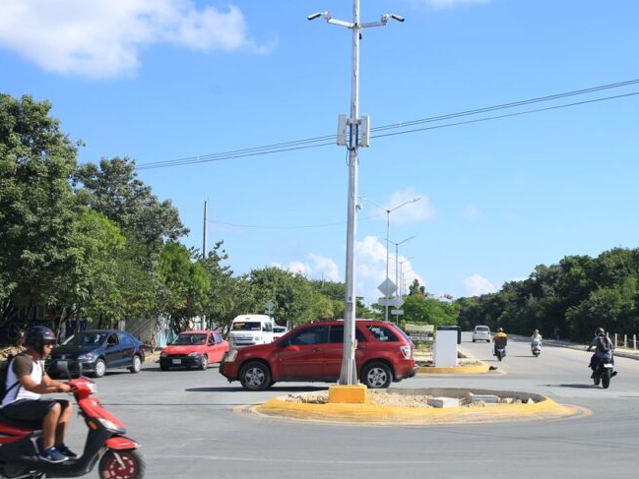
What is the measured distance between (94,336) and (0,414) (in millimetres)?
21785

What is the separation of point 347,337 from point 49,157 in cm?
2075

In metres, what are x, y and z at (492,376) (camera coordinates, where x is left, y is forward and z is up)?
(-5.89, 28.97, -4.65)

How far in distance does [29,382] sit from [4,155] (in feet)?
89.8

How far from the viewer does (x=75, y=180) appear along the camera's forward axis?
2168 inches

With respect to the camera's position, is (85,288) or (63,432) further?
(85,288)

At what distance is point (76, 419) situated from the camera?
1469 centimetres

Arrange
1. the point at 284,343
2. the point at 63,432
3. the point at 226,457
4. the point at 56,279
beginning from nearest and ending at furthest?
the point at 63,432
the point at 226,457
the point at 284,343
the point at 56,279

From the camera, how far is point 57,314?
4296 centimetres

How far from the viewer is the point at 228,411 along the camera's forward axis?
16489 millimetres

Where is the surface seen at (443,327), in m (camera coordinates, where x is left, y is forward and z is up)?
(-4.92, 33.96, -3.48)

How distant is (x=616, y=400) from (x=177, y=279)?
3746 centimetres

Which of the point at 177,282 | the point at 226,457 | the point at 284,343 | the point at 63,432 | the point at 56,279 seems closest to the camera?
the point at 63,432

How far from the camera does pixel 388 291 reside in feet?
110

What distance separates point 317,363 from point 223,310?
39.3m

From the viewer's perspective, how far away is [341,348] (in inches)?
823

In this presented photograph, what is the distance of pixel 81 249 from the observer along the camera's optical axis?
32.7 meters

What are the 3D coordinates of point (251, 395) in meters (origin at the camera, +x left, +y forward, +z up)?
(1.56, 20.01, -3.62)

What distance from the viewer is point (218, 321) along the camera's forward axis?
65859mm

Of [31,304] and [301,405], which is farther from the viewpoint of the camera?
[31,304]

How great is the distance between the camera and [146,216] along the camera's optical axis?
55855 millimetres

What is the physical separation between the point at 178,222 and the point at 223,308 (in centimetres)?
660

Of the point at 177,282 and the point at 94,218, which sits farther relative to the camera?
the point at 177,282
